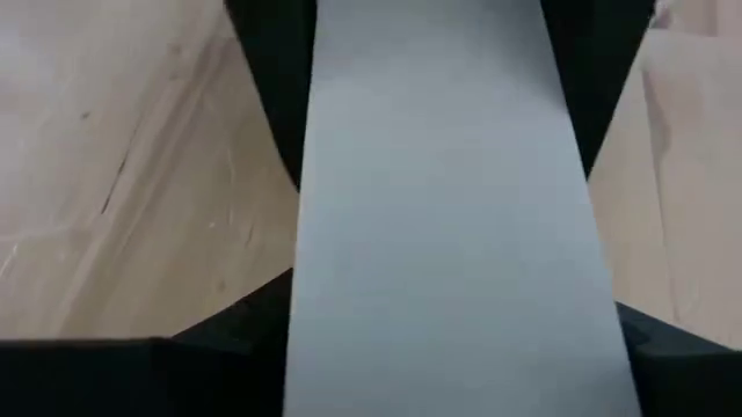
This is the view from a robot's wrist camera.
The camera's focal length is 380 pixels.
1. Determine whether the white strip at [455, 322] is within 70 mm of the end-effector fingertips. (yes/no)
Yes.
